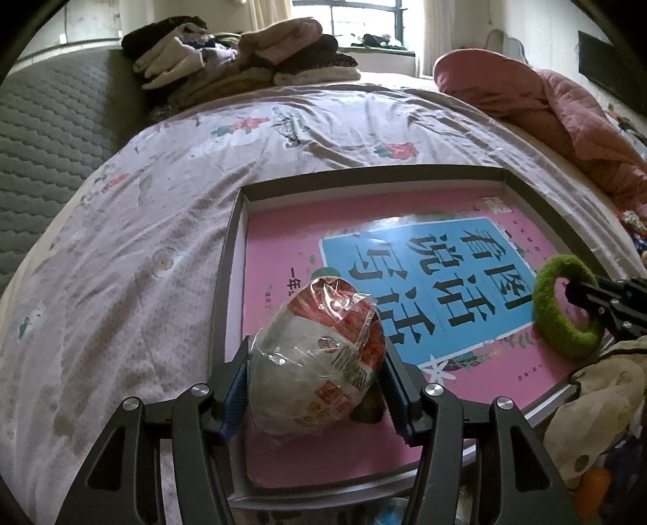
Is there a plastic-wrapped snack packet in view? Yes or no?
Yes

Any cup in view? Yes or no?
No

Give the pixel coordinates of the floral bedsheet.
(x=134, y=250)

At which pixel can you see the shallow grey tray, and how far away, in cm?
(x=227, y=259), 15.2 centimetres

